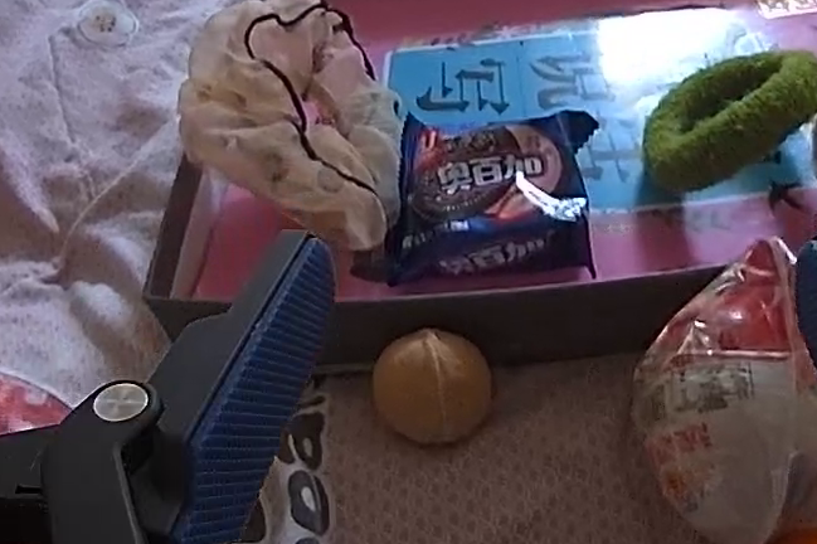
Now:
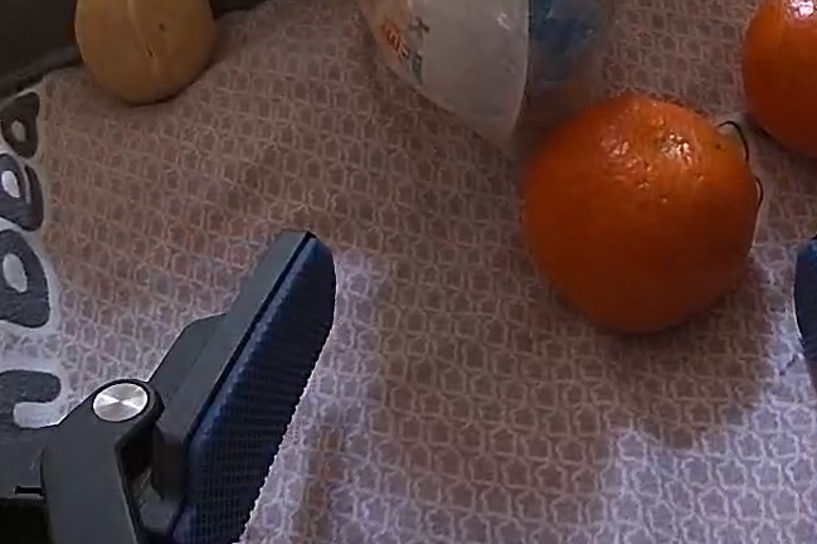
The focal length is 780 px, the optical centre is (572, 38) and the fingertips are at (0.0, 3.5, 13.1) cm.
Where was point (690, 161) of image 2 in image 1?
out of view
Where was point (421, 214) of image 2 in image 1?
out of view
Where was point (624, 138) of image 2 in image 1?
out of view
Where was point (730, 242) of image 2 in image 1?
out of view
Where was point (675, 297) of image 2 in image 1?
out of view
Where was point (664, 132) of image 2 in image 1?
out of view
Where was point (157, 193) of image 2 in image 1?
[440, 527]
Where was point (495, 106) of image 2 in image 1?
[737, 542]
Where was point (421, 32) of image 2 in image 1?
[703, 494]
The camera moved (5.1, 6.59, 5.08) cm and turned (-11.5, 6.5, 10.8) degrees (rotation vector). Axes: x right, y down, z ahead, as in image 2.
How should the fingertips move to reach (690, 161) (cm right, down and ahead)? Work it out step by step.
Same point in image 1: out of view, so can't triangulate
Depth by eye ≈ 12.0 cm
Right of the camera = (x − centre x) × depth ÷ focal length = (690 − 572) × 12.0 ÷ 780 = 1.8 cm
Down from the camera = (y − centre y) × depth ÷ focal length = (161 − 38) × 12.0 ÷ 780 = 1.9 cm
Offset = (right, down, depth) − fingertips = (1.8, 1.9, 12.0) − (0.0, 3.5, 13.1) = (1.8, -1.6, -1.1) cm
Is that point where the fingertips would close? maybe
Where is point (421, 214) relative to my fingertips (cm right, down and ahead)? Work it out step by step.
Same point in image 1: out of view, so can't triangulate
Depth by eye ≈ 14.1 cm
Right of the camera = (x − centre x) × depth ÷ focal length = (421 − 572) × 14.1 ÷ 780 = -2.7 cm
Down from the camera = (y − centre y) × depth ÷ focal length = (214 − 38) × 14.1 ÷ 780 = 3.2 cm
Offset = (right, down, depth) − fingertips = (-2.7, 3.2, 14.1) − (0.0, 3.5, 13.1) = (-2.7, -0.3, 1.0) cm
Is that point where the fingertips would close? maybe
